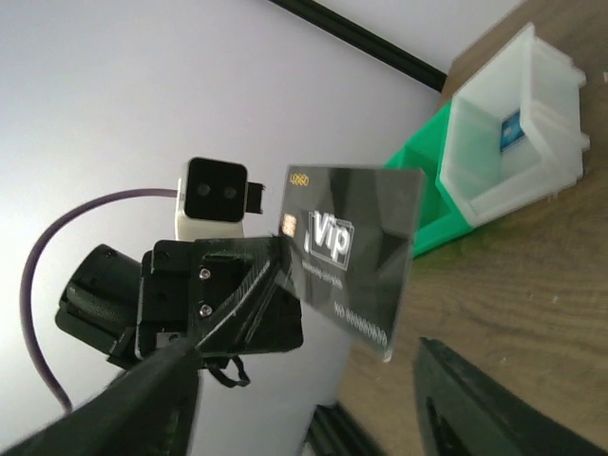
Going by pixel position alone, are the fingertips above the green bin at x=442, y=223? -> no
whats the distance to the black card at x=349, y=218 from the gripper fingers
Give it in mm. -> 49 mm
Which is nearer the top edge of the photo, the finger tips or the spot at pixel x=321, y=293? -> the spot at pixel x=321, y=293
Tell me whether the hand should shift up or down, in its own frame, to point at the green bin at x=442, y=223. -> down
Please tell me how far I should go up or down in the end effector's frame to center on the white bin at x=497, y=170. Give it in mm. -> 56 mm down
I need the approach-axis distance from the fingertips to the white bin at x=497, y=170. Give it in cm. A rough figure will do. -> 37 cm
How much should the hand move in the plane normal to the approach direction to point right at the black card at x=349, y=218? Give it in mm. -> 14 mm to the right / 22 mm up
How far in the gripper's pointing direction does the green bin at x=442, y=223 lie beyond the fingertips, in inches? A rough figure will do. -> 14 in
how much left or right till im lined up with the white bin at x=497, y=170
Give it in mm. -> 234 mm to the right
